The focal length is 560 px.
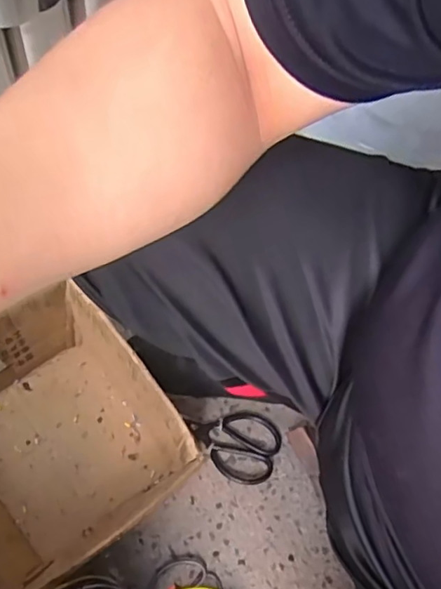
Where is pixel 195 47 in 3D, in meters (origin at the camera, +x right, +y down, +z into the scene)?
(-0.013, -0.111, 0.281)

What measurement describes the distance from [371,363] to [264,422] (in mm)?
477

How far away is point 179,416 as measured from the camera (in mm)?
632

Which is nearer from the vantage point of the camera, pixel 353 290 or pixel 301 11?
pixel 301 11

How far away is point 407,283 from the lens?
1.146ft

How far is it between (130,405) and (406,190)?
48.5 centimetres

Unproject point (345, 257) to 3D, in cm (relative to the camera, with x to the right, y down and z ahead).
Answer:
(8.3, -2.2, 40.0)

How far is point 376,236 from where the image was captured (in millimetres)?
410

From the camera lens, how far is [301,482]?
2.486 ft

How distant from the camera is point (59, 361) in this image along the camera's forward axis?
0.783m

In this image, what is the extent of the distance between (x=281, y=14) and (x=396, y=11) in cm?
5.0

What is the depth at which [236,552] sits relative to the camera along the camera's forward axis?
0.705m

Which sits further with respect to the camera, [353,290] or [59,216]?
[353,290]

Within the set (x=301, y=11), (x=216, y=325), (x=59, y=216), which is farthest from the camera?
(x=216, y=325)

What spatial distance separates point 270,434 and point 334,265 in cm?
44.9

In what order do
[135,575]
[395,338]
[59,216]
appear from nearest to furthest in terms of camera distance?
[59,216] → [395,338] → [135,575]

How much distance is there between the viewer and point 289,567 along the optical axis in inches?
27.71

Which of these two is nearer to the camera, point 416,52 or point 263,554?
point 416,52

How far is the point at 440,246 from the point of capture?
1.131 ft

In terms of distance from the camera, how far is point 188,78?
11.02 inches

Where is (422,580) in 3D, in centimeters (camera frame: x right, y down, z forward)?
(11.4, 16.2, 30.9)

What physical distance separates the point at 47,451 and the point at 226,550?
27.6cm

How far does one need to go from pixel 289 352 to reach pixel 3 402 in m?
0.489
